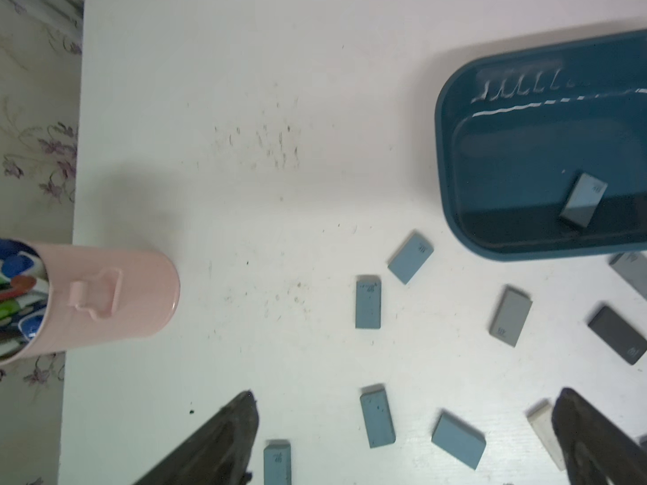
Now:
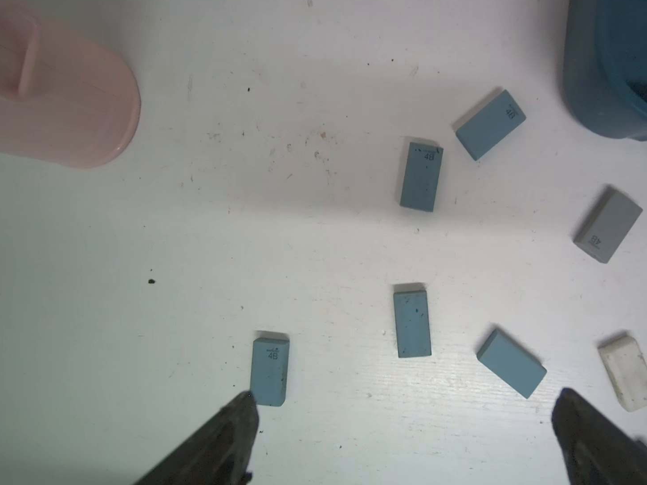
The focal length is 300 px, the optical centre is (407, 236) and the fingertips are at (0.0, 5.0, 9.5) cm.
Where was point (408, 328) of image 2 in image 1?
[374, 423]
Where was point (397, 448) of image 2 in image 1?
out of view
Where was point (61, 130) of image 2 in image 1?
[133, 322]
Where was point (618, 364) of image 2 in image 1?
[541, 430]
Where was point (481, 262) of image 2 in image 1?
[423, 360]
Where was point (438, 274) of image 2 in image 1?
[392, 374]
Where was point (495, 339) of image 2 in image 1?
[441, 421]
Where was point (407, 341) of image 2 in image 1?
[375, 434]
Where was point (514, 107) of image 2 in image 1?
[423, 244]
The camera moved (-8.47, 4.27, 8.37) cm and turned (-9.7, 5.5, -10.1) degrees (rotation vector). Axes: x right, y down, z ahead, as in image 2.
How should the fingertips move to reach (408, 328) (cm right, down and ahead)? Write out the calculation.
Same point in image 1: (374, 423)
Lens distortion: small
With the camera's turn undone = (374, 423) rotated by (9.7, -5.5, 10.1) degrees = (322, 351)
Shift in x = 322 - 408 = -86 px
Pixels from centre = 322 - 407 = -85 px
Depth = (focal length * move right - pixels from centre * move ahead) / shift = (300 * (-8.47) - (-85) * 8.37) / (-86) = (-2541 - (-711.45)) / (-86) = -1829.55 / (-86) = 21.3 cm
Right of the camera ~ 0.1 cm
Down from the camera ~ 6.2 cm
From the fingertips = (right, down, depth) - fingertips = (0.1, 6.2, 21.3) - (0.0, 5.0, 9.5) = (0.1, 1.2, 11.8) cm
Is that point where the fingertips would close? no
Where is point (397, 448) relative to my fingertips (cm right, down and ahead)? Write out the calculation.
Same point in image 1: out of view, so can't triangulate
Depth ~ 23.0 cm
Right of the camera ~ -0.8 cm
Down from the camera ~ 15.3 cm
From the fingertips = (right, down, depth) - fingertips = (-0.8, 15.3, 23.0) - (0.0, 5.0, 9.5) = (-0.8, 10.3, 13.5) cm
Is that point where the fingertips would close? no
